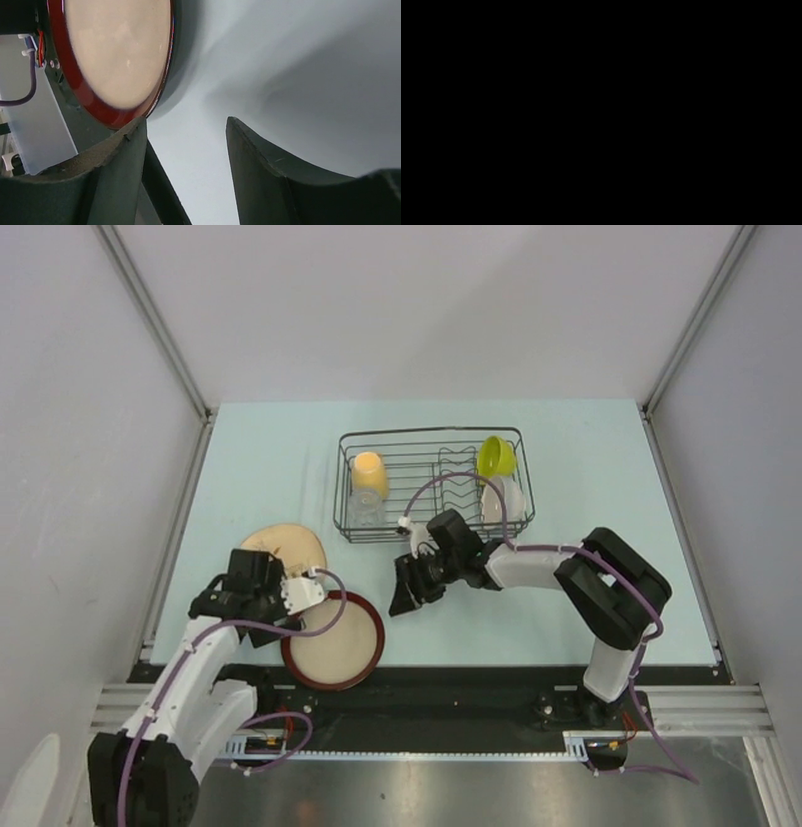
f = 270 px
How much approach distance remains between the fingertips and the dark-red-rimmed cream dish near column 114, row 23? A rough figure will do. 11 cm
The dark-red-rimmed cream dish near column 114, row 23, relative to the gripper: left side or right side? Left
